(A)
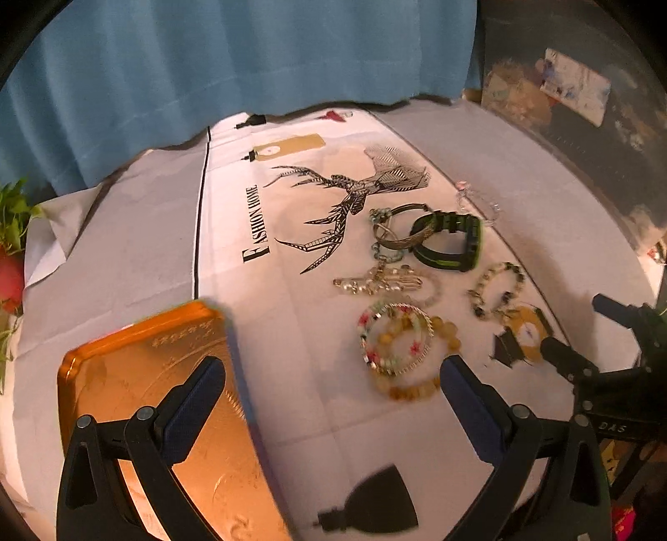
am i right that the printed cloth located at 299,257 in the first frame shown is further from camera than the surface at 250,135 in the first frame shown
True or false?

False.

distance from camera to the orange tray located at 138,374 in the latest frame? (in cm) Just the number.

17.7

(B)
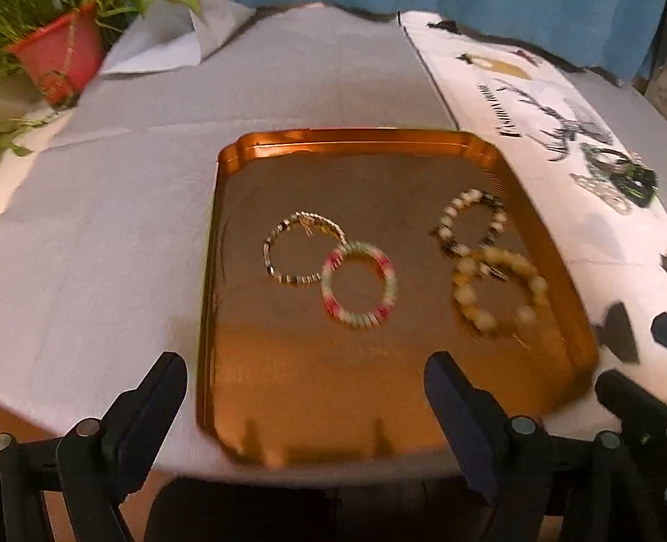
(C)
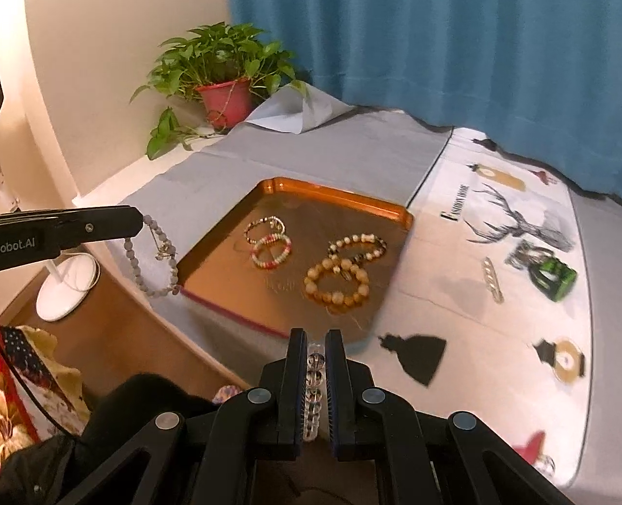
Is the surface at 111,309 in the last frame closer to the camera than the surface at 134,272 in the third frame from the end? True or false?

False.

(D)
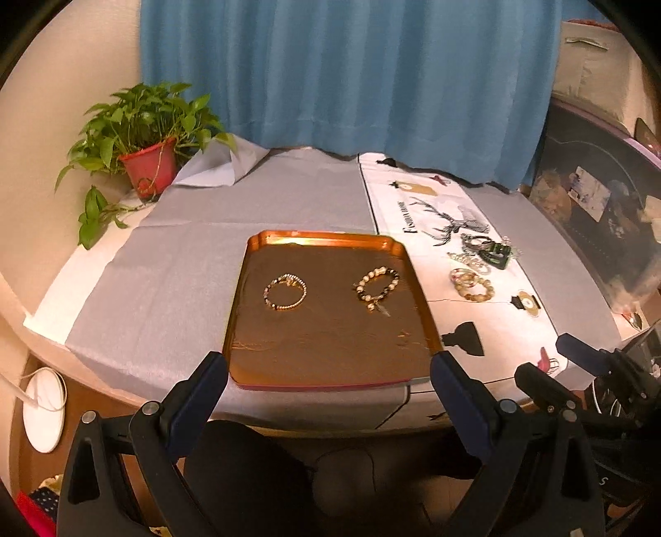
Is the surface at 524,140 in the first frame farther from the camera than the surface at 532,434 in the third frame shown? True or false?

True.

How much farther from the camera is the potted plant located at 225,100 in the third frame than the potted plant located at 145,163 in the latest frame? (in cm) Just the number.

23.5

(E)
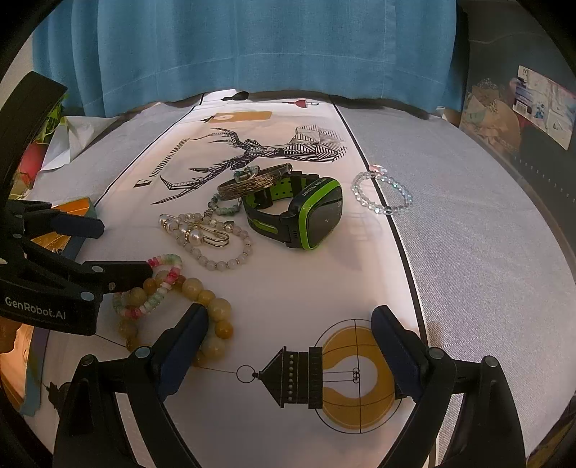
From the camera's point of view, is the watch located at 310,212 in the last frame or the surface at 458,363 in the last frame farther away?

watch located at 310,212 in the last frame

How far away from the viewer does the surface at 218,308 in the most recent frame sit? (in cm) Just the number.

11.5

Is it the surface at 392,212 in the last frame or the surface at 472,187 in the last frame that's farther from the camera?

surface at 472,187 in the last frame

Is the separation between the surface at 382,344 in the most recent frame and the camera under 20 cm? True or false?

True.

